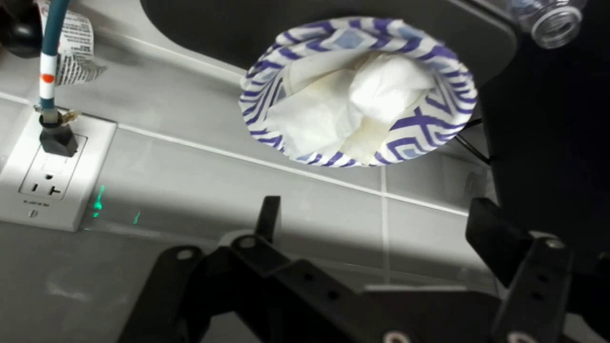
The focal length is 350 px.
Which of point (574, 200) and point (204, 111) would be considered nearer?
point (574, 200)

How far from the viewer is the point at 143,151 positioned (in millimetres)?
360

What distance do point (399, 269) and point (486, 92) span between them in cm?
24.0

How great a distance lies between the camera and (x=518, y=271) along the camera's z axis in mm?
94

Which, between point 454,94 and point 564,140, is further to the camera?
point 564,140

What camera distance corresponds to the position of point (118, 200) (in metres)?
0.332

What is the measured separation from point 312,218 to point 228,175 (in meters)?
0.112

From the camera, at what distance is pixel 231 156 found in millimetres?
402

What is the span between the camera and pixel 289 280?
90mm

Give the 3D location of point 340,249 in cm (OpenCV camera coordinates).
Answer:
(4.1, 9.2, 42.1)

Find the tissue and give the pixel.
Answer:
[388,86]

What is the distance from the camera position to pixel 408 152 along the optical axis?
27.3cm

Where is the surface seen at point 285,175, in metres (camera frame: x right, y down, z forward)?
(-0.026, 0.003, 0.425)

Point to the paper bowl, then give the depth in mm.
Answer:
(421, 124), 261 mm

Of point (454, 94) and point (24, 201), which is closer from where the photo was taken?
point (454, 94)

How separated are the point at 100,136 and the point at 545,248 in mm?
367

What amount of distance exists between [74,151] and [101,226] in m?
0.074

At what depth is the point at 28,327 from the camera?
0.888 ft

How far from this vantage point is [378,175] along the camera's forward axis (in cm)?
49.4
